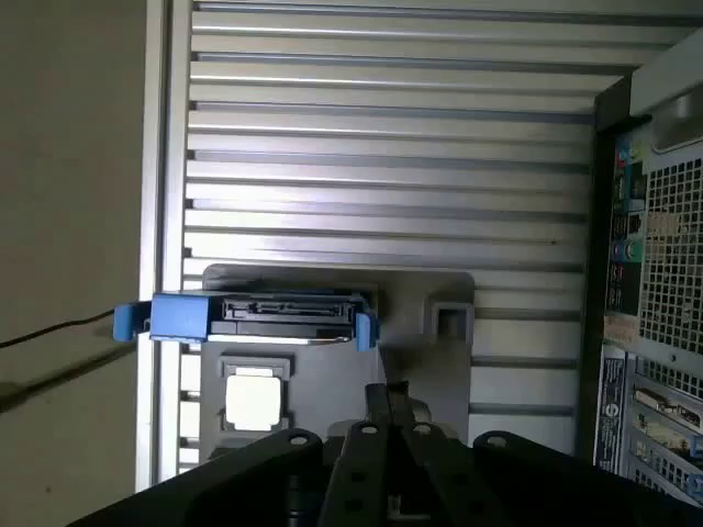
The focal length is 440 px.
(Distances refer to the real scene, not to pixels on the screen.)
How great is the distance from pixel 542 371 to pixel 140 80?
122.3 cm

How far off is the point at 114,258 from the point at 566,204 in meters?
1.14

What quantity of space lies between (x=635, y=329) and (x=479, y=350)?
111 mm

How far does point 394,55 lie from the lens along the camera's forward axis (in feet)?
1.15

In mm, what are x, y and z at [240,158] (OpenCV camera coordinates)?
(-91, -90, 354)

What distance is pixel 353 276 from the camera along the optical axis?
0.35m

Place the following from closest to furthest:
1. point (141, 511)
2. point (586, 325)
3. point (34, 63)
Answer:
point (141, 511) < point (586, 325) < point (34, 63)

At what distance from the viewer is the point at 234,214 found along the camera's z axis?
0.35 metres

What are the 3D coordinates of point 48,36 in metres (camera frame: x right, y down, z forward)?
(-0.814, -0.628, 1.159)

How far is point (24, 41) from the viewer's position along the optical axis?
116.3cm

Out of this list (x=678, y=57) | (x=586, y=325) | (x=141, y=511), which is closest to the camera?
(x=141, y=511)

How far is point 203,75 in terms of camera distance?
1.164ft

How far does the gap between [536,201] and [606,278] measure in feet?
0.26

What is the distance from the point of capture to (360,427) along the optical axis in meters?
0.12

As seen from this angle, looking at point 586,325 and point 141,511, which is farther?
point 586,325

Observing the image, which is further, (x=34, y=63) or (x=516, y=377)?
(x=34, y=63)

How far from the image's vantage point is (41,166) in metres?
1.16

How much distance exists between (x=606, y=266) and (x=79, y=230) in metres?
1.25

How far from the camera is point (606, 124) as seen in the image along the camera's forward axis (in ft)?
1.05

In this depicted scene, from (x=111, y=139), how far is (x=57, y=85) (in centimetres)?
21.4

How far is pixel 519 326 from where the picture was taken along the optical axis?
35.0cm

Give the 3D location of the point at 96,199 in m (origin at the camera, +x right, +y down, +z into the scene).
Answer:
(-0.683, -0.188, 1.156)

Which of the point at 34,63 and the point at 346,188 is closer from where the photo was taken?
the point at 346,188
